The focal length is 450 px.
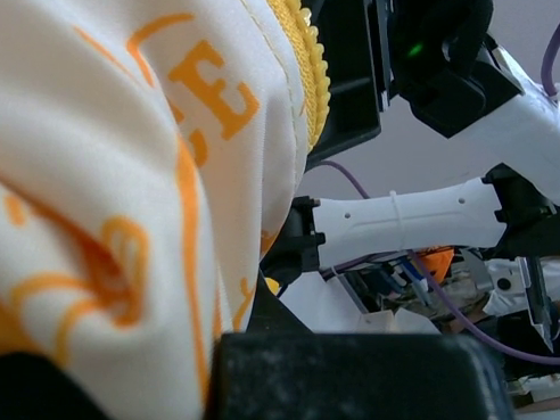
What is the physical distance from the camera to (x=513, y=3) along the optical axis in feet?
1.990

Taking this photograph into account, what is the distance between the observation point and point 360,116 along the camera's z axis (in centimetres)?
19.5

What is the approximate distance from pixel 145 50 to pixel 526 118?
0.345 meters

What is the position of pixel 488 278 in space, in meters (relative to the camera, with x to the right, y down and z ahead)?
(0.398, 0.130, 0.875)

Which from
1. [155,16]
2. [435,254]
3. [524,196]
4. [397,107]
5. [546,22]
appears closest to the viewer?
[155,16]

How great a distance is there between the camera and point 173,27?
0.209ft

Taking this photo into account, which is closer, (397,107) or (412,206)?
(412,206)

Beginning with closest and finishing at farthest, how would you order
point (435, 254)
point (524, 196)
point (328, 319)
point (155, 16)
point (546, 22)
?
1. point (155, 16)
2. point (524, 196)
3. point (546, 22)
4. point (328, 319)
5. point (435, 254)

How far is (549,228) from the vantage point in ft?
1.458

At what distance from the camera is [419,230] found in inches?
18.98

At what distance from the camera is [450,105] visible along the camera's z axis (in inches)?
11.74

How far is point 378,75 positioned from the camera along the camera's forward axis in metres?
0.200

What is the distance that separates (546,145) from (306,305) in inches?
19.70

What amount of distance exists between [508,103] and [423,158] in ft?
1.528

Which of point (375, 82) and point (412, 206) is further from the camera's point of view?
point (412, 206)

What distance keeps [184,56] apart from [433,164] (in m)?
0.771

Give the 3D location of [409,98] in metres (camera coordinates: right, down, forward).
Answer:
(0.084, -0.073, 0.296)

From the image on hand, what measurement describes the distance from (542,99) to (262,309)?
1.103 feet

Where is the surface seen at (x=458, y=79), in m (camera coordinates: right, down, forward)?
(0.110, -0.081, 0.282)

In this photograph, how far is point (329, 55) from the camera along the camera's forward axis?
188 mm

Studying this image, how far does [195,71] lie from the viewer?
0.215 feet

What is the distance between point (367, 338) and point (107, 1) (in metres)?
0.055
